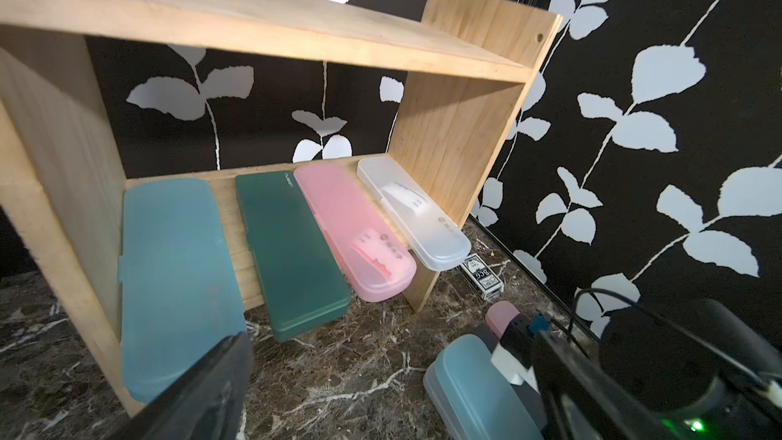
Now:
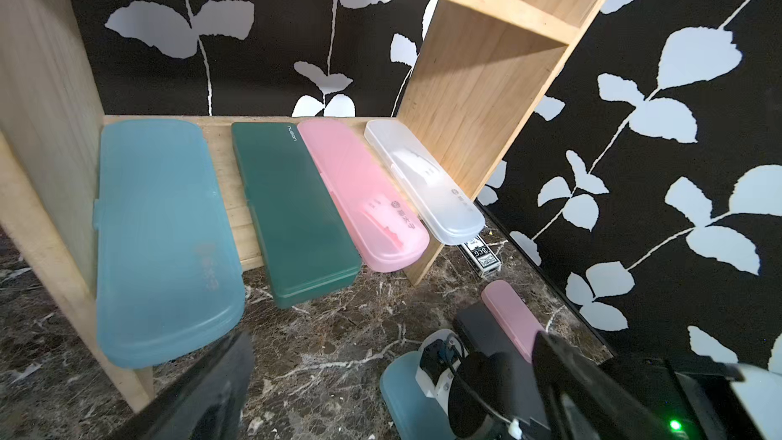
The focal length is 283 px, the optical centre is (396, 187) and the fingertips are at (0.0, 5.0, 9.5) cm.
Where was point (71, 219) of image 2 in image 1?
[102, 276]
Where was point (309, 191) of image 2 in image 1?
[303, 231]
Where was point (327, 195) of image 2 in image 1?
[320, 234]
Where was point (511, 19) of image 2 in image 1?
[462, 73]
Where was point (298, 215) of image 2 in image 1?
[293, 255]
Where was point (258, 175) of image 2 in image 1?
[257, 222]
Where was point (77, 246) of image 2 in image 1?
[107, 298]
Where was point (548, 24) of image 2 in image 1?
[500, 70]
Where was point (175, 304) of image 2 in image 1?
[186, 343]
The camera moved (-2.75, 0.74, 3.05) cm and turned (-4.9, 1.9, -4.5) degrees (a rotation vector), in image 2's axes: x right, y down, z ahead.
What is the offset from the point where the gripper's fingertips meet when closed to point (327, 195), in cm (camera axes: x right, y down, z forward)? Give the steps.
Match in image 1: (320, 234)
Lens distortion: small
Corrected for the turn = (320, 234) rotated by (4.9, -1.9, 4.5) degrees = (308, 203)
Parallax in x = 308 - 327 = -19 px
Pixels from centre = 308 - 396 = -88 px
Depth = (focal length * move right - pixels from centre * move ahead) / parallax = (283 * (-2.75) - (-88) * 3.05) / (-19) = (-778.25 - (-268.4)) / (-19) = -509.85 / (-19) = 26.8 cm
Right of the camera ≈ -6.5 cm
Down from the camera ≈ 0.6 cm
From the fingertips = (right, down, depth) - fingertips = (-6.5, 0.6, 26.8) - (0.0, 5.0, 9.5) = (-6.5, -4.4, 17.3) cm
Between the fingers? no
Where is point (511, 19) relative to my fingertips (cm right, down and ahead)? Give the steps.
Match in image 1: (462, 73)
Lens distortion: small
Corrected for the turn = (462, 73) rotated by (4.9, -1.9, 4.5) degrees = (464, 50)
Parallax in x = 464 - 511 = -47 px
Pixels from centre = 464 - 396 = 68 px
Depth = (focal length * move right - pixels from centre * move ahead) / parallax = (283 * (-2.75) - 68 * 3.05) / (-47) = (-778.25 - 207.4) / (-47) = -985.65 / (-47) = 21.0 cm
Right of the camera ≈ 8.6 cm
Down from the camera ≈ -11.7 cm
From the fingertips = (right, down, depth) - fingertips = (8.6, -11.7, 21.0) - (0.0, 5.0, 9.5) = (8.6, -16.7, 11.5) cm
Between the fingers? no
